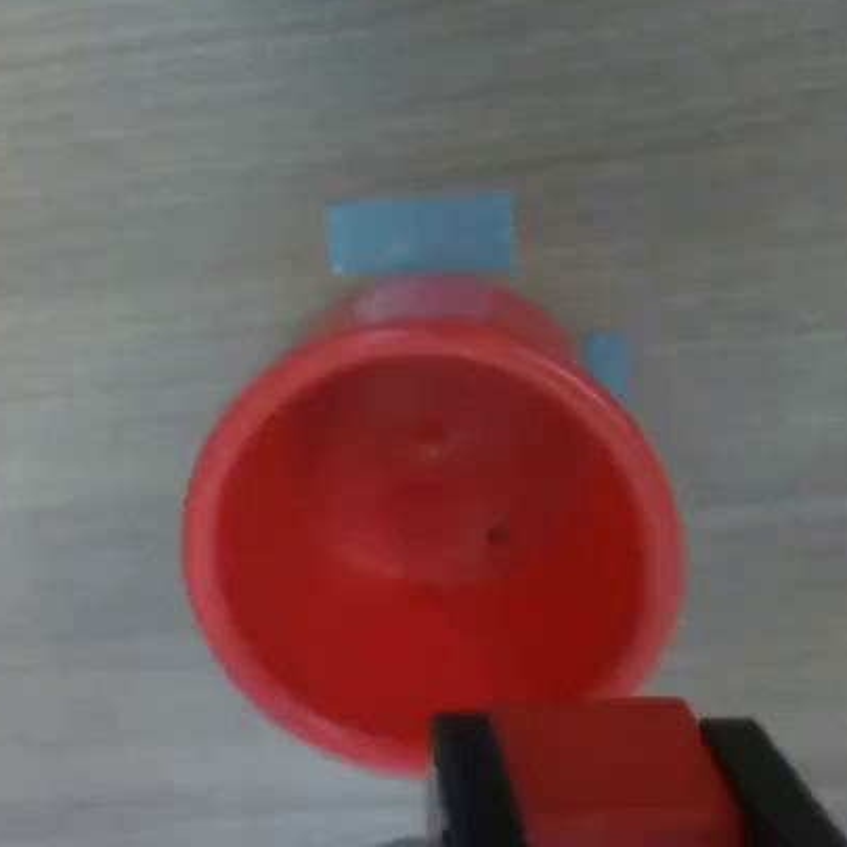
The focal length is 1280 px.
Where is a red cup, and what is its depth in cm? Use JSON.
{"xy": [432, 527], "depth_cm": 31.6}
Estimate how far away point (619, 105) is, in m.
0.290
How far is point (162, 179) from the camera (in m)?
0.306
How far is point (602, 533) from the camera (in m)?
0.280
